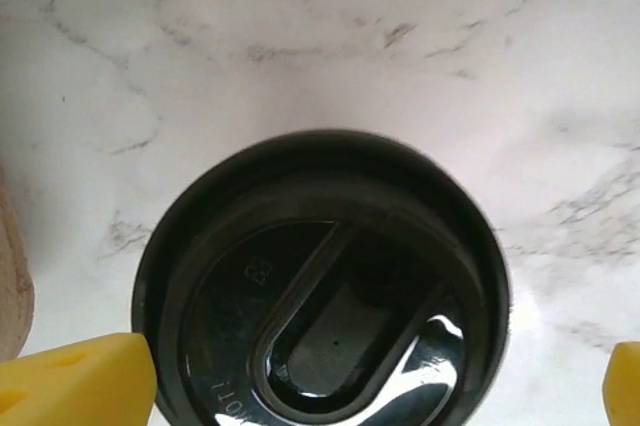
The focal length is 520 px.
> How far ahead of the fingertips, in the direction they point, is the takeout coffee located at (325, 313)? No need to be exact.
14 millimetres
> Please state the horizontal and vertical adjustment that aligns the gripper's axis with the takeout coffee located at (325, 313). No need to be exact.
left by 12 millimetres and up by 0 millimetres
